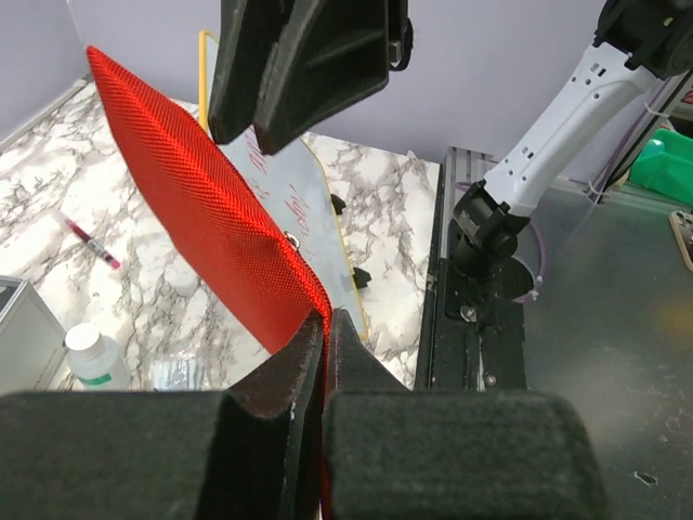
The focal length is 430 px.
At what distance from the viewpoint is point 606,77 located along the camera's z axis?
0.419 metres

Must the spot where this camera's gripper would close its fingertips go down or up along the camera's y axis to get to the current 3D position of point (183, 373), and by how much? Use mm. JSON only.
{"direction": "down", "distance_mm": 102}

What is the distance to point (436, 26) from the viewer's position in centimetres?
69.3

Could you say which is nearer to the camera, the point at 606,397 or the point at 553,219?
the point at 606,397

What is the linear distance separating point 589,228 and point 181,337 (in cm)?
70.1

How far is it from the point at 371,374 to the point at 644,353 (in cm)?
66.7

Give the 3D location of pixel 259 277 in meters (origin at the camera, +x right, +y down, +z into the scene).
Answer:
(-0.031, 0.004, 0.146)

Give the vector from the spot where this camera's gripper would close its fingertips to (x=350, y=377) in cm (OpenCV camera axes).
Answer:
(0.7, 0.4, -6.2)

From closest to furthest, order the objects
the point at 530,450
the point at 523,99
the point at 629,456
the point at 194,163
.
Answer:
the point at 530,450
the point at 194,163
the point at 629,456
the point at 523,99

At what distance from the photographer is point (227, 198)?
0.138 meters

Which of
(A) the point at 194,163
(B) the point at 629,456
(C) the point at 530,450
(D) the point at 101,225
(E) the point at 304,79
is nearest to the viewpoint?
(C) the point at 530,450

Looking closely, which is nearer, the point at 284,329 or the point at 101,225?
the point at 284,329

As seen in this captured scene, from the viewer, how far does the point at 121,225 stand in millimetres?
614

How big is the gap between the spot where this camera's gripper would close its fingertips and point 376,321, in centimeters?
43.0

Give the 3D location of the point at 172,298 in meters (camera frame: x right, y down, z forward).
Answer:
(-0.230, 0.043, 0.549)

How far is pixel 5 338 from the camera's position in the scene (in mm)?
381

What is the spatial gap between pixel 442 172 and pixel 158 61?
1.964ft

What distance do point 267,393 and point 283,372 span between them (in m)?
0.012

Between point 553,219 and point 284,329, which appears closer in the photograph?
point 284,329

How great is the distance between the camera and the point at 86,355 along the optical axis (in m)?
0.395

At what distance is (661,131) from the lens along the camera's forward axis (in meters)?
0.824

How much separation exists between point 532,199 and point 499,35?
1.129ft

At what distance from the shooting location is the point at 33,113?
0.750m

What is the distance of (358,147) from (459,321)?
406 mm

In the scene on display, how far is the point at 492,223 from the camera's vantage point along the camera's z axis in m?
0.526

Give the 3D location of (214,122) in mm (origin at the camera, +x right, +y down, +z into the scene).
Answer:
(-55, -58, 172)

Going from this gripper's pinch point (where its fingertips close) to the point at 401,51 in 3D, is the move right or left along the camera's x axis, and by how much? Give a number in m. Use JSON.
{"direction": "right", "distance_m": 0.033}
